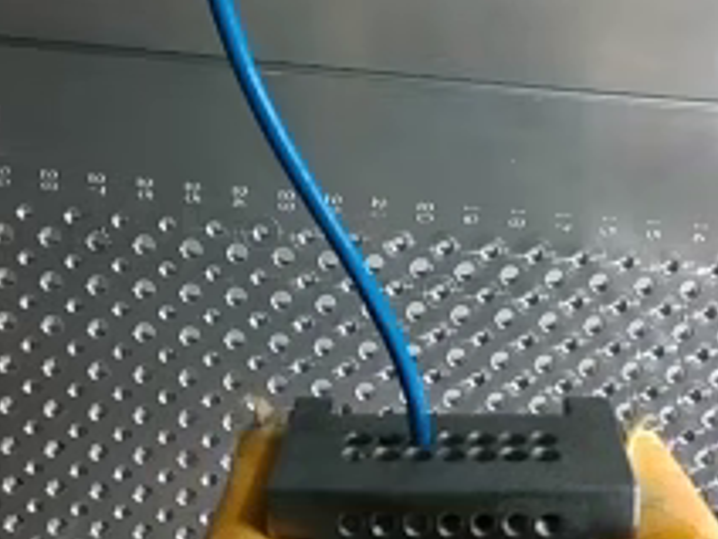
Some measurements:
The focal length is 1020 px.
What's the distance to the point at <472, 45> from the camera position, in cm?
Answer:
42.0 cm.
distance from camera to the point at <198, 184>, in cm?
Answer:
44.3 cm.
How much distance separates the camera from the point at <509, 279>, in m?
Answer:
0.449 m.
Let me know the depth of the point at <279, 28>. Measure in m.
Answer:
0.424 m.
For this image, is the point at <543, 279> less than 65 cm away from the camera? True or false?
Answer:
True.
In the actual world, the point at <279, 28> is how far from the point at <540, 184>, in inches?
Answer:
4.9 in.
